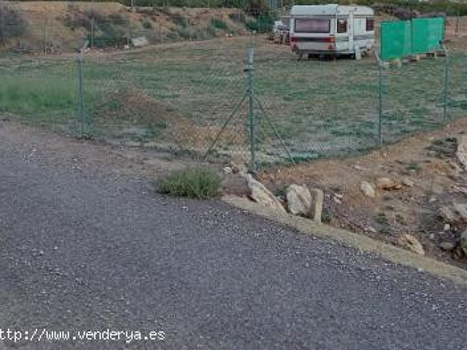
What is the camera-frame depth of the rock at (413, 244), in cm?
950.0
